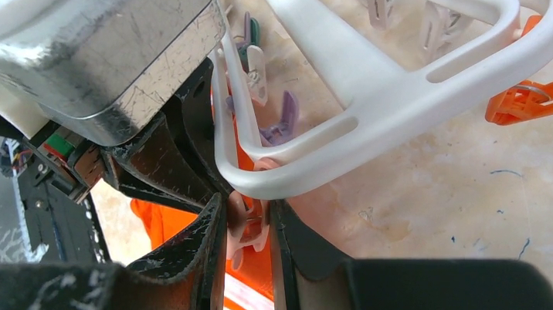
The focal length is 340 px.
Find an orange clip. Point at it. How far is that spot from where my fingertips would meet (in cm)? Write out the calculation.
Where the fingertips would meet: pixel (252, 200), depth ≈ 14.9 cm
Orange clip: pixel (532, 101), depth ≈ 13.4 cm
Ahead = object depth − fingertip depth = 13.4 − 14.9 = -1.5 cm
Right of the fingertips ≈ 11.4 cm
Down from the fingertips ≈ -4.2 cm
Distance = √(ahead² + right² + down²) = √((-1.5)² + 11.4² + (-4.2)²) = 12.2 cm
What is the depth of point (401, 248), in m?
0.249
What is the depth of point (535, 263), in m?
0.212
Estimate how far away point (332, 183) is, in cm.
28.5
